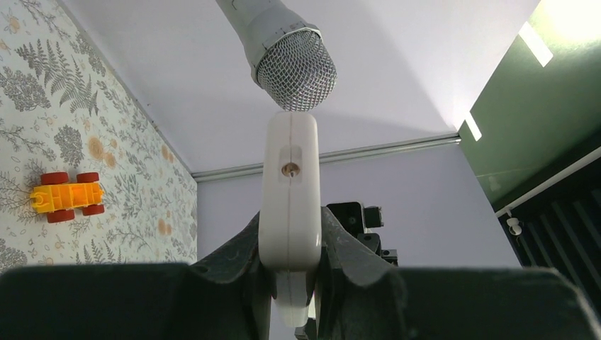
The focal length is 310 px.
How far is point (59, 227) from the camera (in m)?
0.398
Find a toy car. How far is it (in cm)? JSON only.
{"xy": [59, 196], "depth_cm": 37.6}
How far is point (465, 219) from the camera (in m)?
0.952
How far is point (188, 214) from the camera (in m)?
0.896
